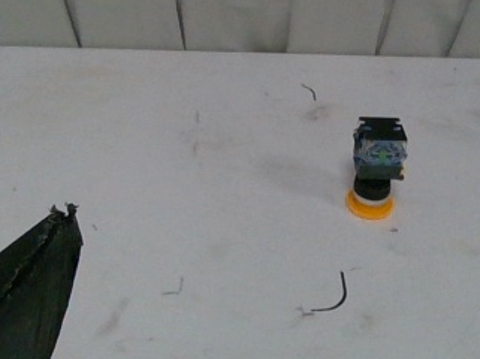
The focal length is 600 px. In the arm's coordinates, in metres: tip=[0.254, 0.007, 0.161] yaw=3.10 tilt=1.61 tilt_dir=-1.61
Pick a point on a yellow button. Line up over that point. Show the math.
Yellow button: at (377, 166)
Going straight down, the gripper lands: below the picture
Error right in the picture ≈ 0.086 m
Error up in the picture ≈ 0.287 m
Picture right, in the arm's axes = (cos(yaw), sin(yaw)) = (cos(3.10), sin(3.10)) = (-0.999, 0.042)
Picture up, in the arm's axes = (-sin(yaw), cos(yaw)) = (-0.042, -0.999)
Move = error right × picture right + error up × picture up = 0.086 × (-0.999, 0.042) + 0.287 × (-0.042, -0.999) = (-0.098, -0.283) m
New position = tip + move = (0.254, 0.007) + (-0.098, -0.283) = (0.156, -0.276) m
Distance to move = √((-0.098)² + (-0.283)²) = 0.299 m
Lined up to begin with (within 0.02 m)? 0.299 ≥ 0.02, so no
